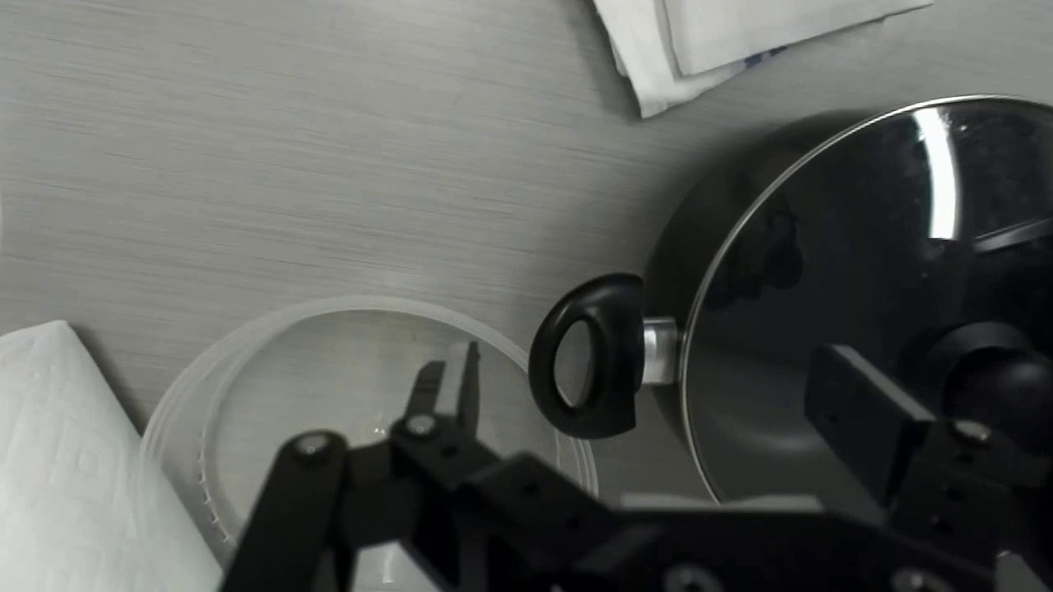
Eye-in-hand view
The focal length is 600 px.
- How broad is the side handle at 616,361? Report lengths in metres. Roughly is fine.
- It measures about 0.05 metres.
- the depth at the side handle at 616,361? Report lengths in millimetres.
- It's 271 millimetres away.
